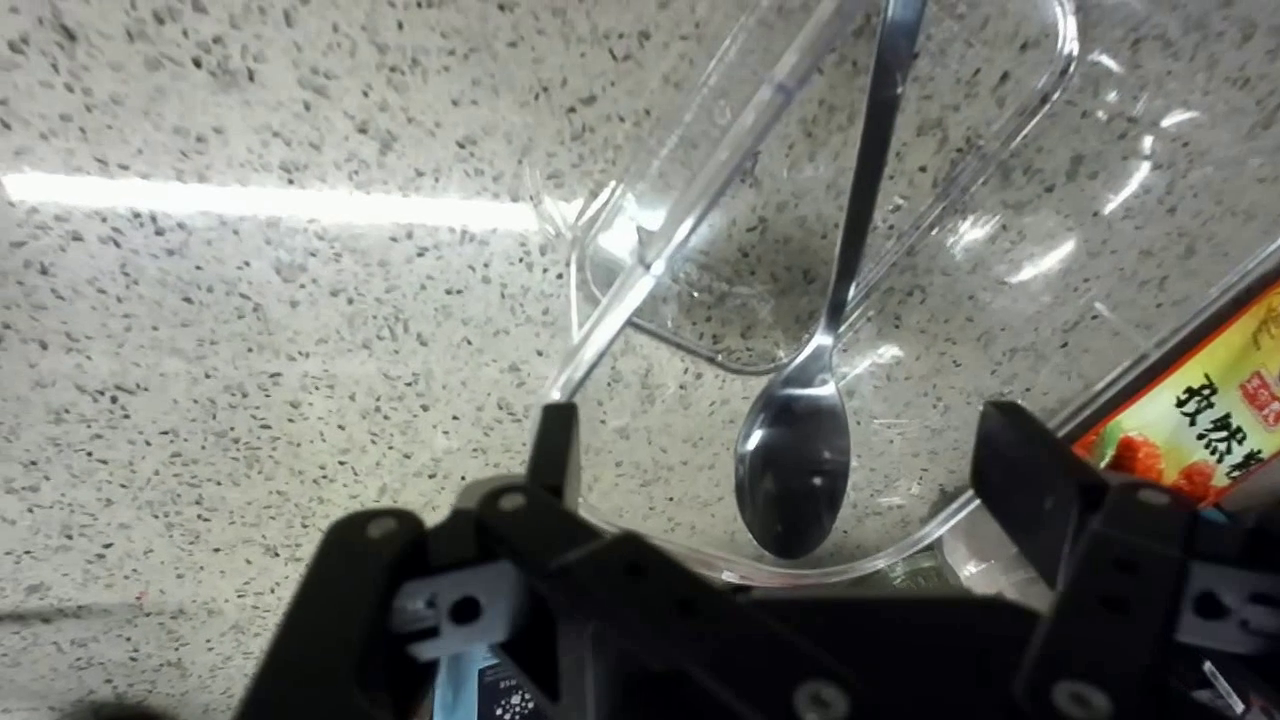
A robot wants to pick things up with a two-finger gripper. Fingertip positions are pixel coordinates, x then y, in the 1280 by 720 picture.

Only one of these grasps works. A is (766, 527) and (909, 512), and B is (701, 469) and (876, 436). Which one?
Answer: B

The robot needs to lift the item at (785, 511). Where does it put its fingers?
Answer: [[708, 468], [866, 453]]

